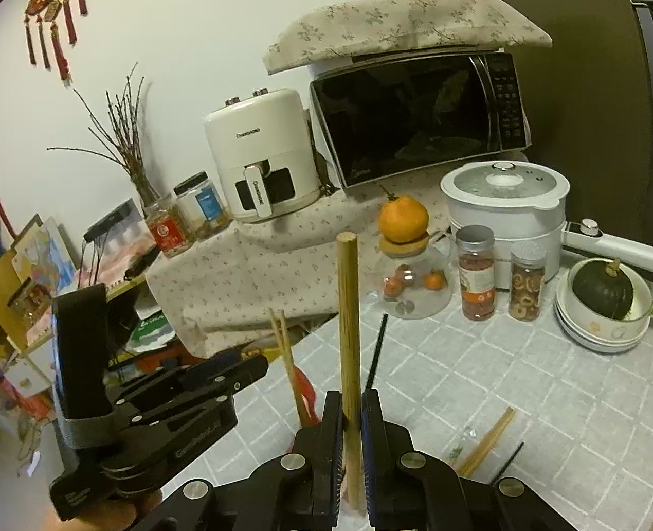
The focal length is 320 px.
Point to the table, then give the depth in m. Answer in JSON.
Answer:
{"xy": [531, 394], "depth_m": 0.324}

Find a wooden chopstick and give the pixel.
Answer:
(348, 347)

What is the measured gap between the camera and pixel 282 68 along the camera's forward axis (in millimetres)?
466

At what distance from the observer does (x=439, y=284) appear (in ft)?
1.703

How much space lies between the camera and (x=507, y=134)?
0.589 metres

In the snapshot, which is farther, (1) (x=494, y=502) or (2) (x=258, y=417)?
(2) (x=258, y=417)

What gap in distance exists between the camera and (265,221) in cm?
73.8

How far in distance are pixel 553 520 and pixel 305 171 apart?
0.733 metres

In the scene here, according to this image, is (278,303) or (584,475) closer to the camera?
(584,475)

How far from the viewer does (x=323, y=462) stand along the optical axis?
0.074 m

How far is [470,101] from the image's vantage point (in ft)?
1.820

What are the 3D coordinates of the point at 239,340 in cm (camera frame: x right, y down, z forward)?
(-23.8, 19.8, 82.3)

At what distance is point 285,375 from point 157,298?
482 mm

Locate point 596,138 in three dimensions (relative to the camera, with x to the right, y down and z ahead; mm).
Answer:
(623, -347, 510)

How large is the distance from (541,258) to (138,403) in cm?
49.1

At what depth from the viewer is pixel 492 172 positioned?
51.7 centimetres

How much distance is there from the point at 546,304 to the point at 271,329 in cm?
65.2

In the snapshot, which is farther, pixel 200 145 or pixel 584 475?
pixel 200 145

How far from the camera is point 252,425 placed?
1.428ft
